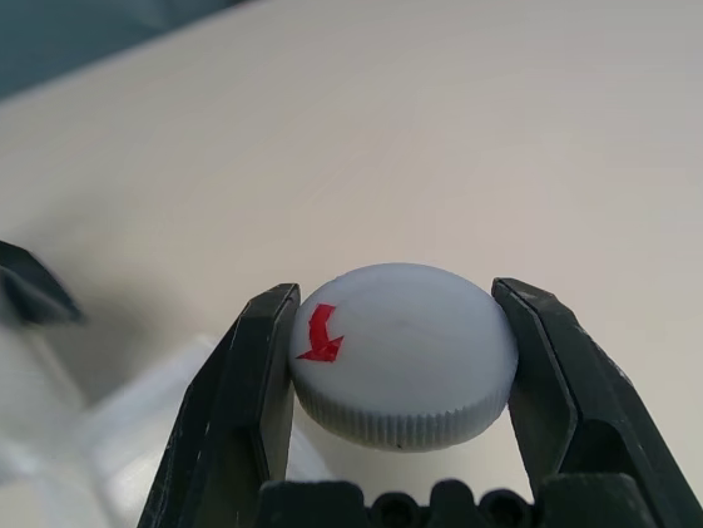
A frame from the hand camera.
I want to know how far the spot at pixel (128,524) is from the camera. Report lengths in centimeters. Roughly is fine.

Roughly 23 cm.

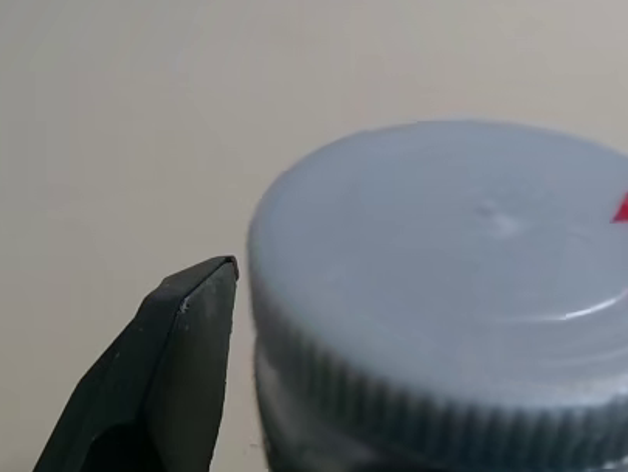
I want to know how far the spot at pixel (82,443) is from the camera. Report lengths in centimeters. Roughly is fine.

Roughly 8 cm.

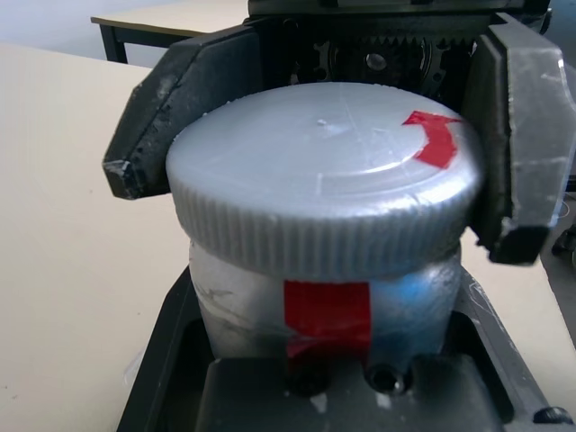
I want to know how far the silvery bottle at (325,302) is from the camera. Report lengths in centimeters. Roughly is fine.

Roughly 6 cm.

